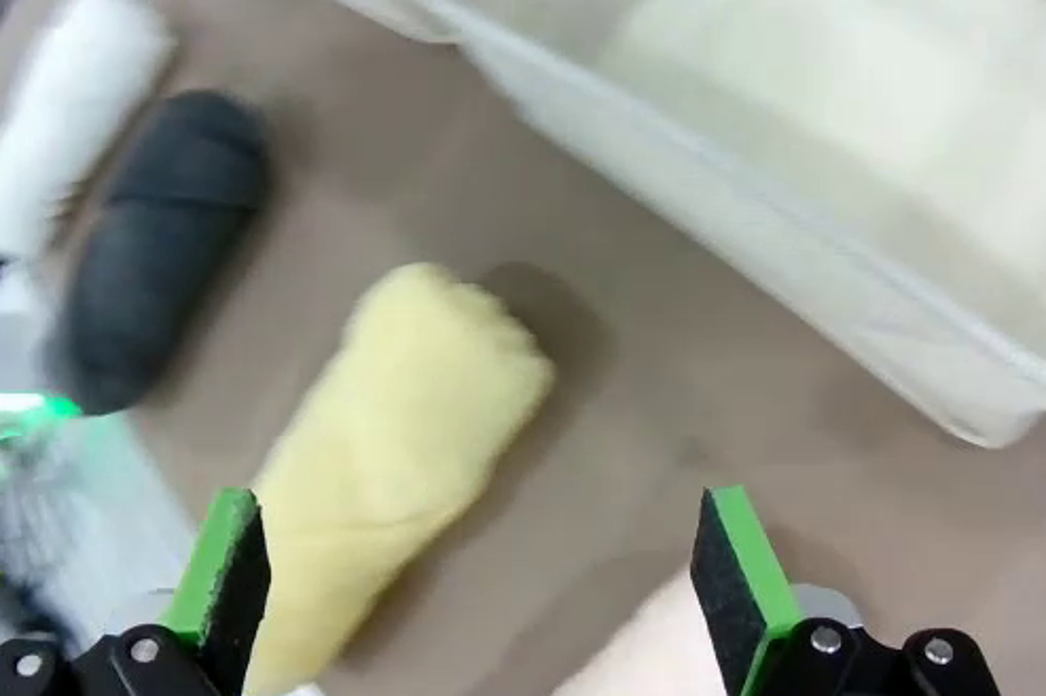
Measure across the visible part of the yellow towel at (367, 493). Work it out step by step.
Physical span ≈ 7.8 cm
Edge pixels: (283, 437), (433, 536)
Apparent span = √((433 - 283)² + (536 - 437)²) = 180 px
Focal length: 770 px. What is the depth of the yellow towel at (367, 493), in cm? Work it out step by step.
Depth = focal length × physical span / apparent span = 770 × 7.8 / 180 = 33.4 cm
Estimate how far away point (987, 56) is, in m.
0.29
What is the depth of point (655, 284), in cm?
33.8
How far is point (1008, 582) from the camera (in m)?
0.25
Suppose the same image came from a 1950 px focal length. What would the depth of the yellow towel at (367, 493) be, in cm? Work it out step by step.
Depth = focal length × physical span / apparent span = 1950 × 7.8 / 180 = 84.5 cm
